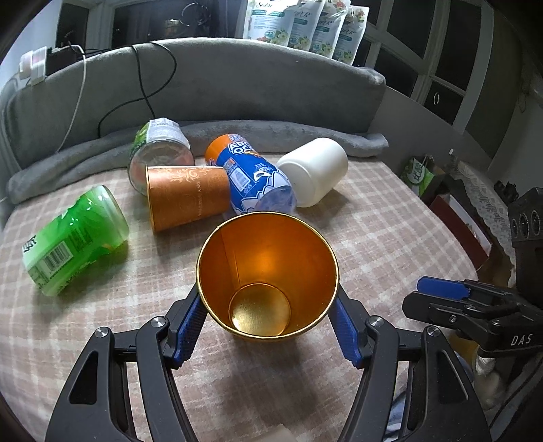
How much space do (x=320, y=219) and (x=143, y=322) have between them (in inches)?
9.23

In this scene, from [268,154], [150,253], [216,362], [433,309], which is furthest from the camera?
[268,154]

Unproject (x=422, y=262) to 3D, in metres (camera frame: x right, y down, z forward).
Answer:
(0.225, 0.053, 0.241)

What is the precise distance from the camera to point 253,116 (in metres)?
0.348

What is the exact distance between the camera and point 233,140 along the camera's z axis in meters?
0.245

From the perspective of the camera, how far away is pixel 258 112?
346 mm

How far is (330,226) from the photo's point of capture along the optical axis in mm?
263

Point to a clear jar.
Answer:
(160,150)

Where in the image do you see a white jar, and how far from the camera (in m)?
(316,170), 0.230 m

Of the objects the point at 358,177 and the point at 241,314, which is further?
the point at 358,177

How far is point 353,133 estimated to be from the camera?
0.457 m

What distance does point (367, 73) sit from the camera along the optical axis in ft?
1.127

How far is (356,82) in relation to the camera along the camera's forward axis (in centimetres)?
34.8

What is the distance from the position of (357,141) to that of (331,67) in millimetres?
172

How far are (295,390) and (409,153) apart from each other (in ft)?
2.561

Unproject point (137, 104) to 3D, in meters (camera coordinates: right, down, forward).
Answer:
(-0.211, -0.197, 0.248)

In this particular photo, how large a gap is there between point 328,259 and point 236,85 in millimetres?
326

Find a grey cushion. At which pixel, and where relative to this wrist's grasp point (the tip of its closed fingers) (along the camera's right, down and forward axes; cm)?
[210,82], offset (-9.2, -27.0, 14.4)

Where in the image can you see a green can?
(75, 238)

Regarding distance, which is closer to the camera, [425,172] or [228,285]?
[228,285]

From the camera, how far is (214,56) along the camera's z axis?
24.2 centimetres

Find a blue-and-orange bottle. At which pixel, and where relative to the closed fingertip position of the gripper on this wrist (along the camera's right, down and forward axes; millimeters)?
(251, 173), offset (-16, -87, 74)

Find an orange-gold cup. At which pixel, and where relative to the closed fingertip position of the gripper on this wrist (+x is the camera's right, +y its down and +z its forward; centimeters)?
(268,275), offset (0.1, 0.3, 2.7)
